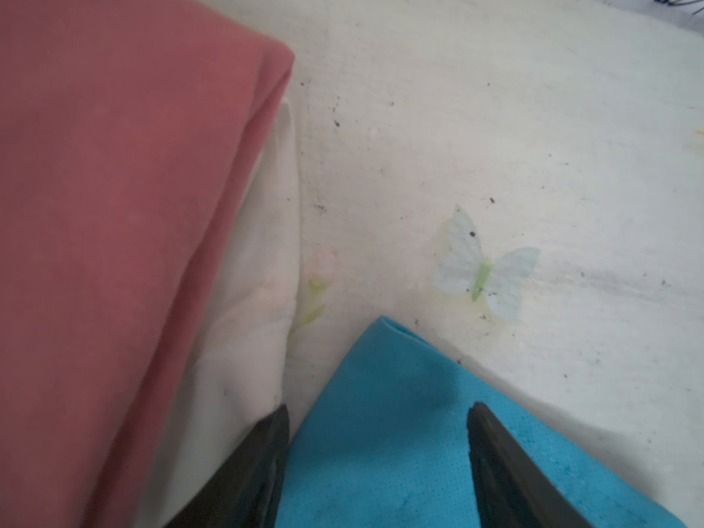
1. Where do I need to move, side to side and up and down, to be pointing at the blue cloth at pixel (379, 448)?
For the TCP to aim directly at the blue cloth at pixel (379, 448), the required in-plane correction is 0.001 meters to the left and 0.012 meters down.
